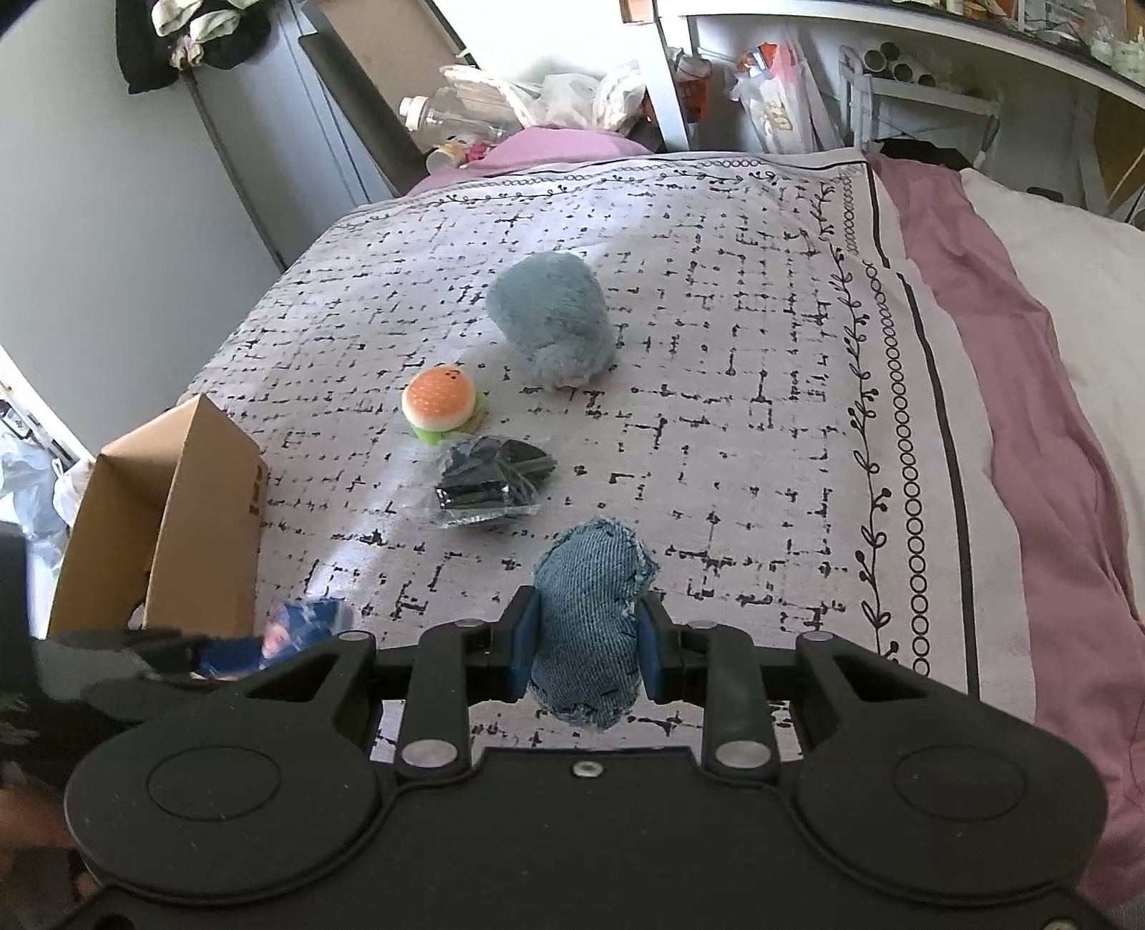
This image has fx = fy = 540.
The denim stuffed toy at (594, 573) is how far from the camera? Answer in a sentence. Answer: The denim stuffed toy at (594, 573) sits 13.3 centimeters from the camera.
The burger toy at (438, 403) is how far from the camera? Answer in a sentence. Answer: The burger toy at (438, 403) sits 33.2 centimeters from the camera.
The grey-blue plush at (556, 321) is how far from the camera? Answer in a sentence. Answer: The grey-blue plush at (556, 321) sits 30.9 centimeters from the camera.
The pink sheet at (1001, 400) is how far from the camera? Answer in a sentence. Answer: The pink sheet at (1001, 400) sits 26.8 centimeters from the camera.
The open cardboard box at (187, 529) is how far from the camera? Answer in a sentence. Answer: The open cardboard box at (187, 529) sits 26.8 centimeters from the camera.
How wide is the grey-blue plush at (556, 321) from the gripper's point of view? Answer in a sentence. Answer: The grey-blue plush at (556, 321) is approximately 6.5 centimeters in width.
